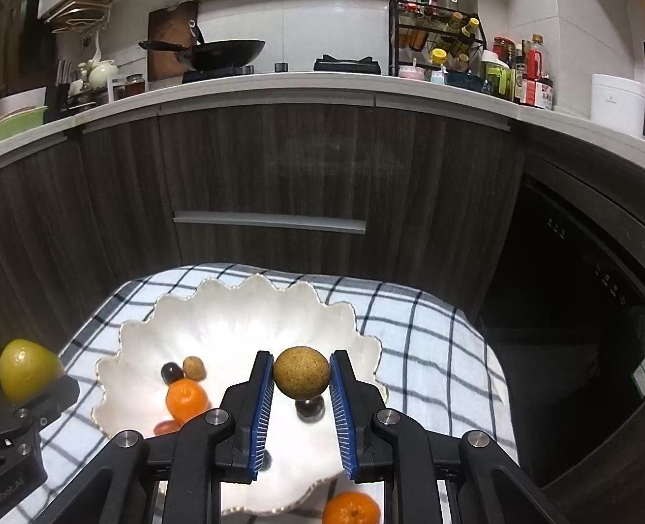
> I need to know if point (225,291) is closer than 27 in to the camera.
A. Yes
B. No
A. Yes
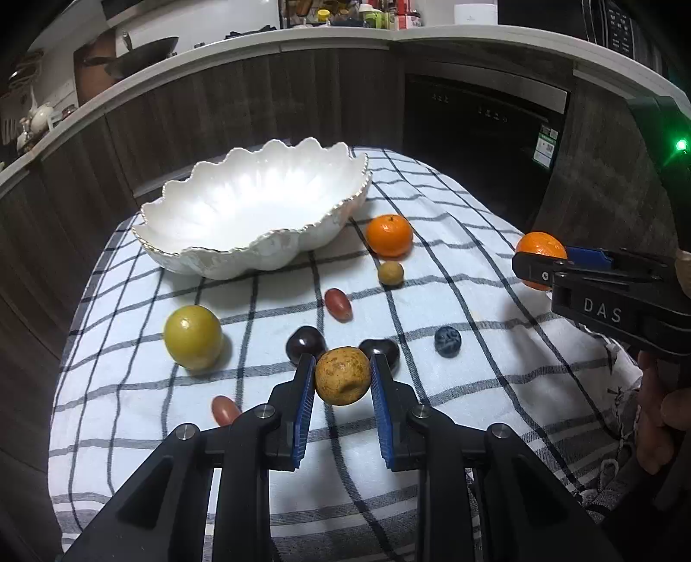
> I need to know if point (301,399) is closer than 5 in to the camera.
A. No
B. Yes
B. Yes
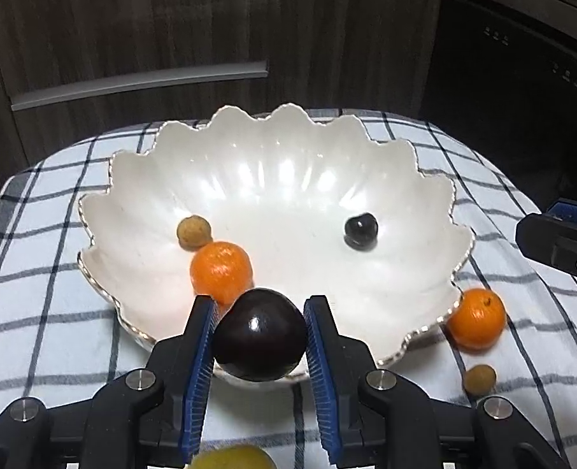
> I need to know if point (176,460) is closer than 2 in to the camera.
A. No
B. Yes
A. No
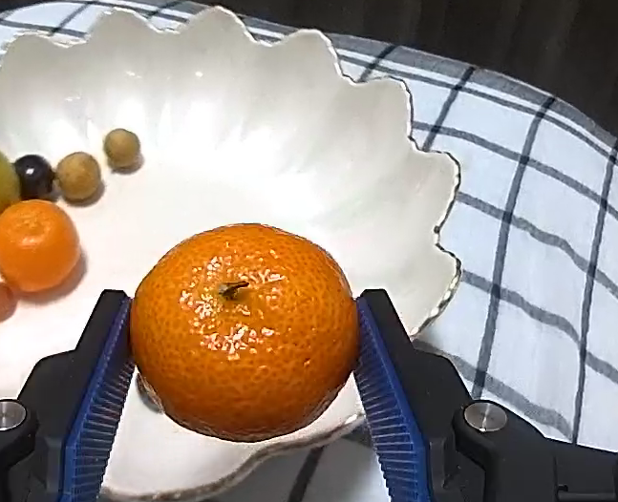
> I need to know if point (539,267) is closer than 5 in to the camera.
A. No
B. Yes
A. No
